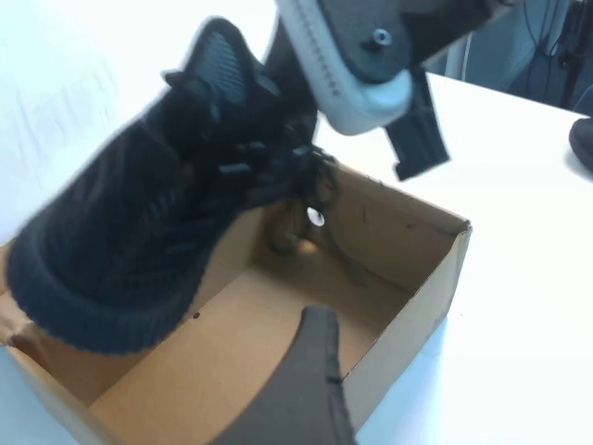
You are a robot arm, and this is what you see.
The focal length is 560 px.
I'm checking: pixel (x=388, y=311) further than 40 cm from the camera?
Yes.

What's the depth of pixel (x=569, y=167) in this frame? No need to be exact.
Pixel (x=569, y=167) appears at a camera distance of 71 cm.

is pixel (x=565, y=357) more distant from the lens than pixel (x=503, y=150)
No.

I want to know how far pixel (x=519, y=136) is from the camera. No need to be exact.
The picture puts pixel (x=519, y=136) at a depth of 76 cm.

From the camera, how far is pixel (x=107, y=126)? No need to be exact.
The distance from the camera to pixel (x=107, y=126) comes out to 71 cm.

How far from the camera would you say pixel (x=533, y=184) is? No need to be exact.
The distance between the lens and pixel (x=533, y=184) is 69 cm.

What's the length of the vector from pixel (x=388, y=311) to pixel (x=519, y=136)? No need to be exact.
From pixel (x=388, y=311) to pixel (x=519, y=136) it is 35 cm.

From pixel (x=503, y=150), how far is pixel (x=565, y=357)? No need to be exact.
Taking depth into account, pixel (x=503, y=150) and pixel (x=565, y=357) are 32 cm apart.

